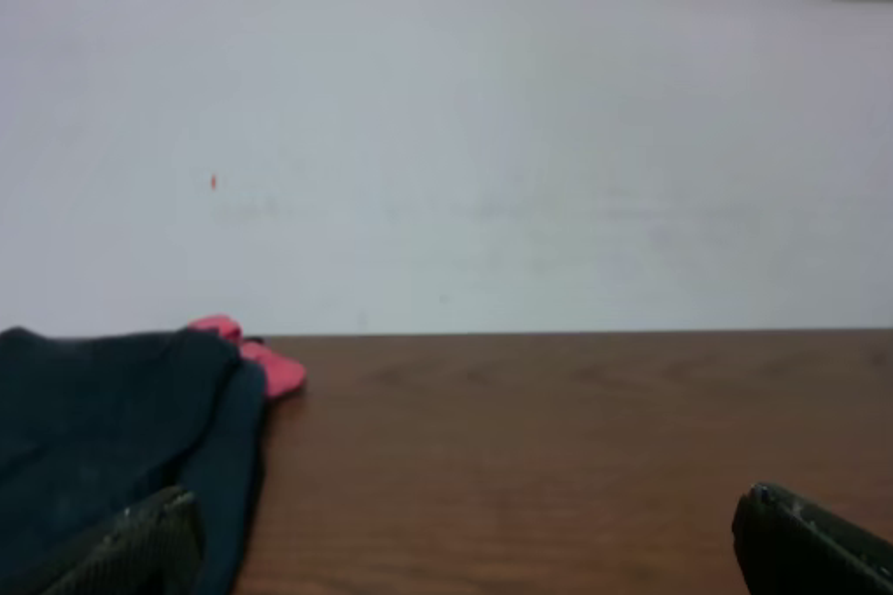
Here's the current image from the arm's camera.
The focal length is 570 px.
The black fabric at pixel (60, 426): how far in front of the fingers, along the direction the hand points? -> 9.2 inches
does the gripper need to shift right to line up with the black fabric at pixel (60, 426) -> nope
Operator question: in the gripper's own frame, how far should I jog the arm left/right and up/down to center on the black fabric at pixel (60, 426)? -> 10.9 inches to the left and 6.3 inches down
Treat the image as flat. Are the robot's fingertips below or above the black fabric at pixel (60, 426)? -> below
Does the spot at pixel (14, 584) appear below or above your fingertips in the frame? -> below
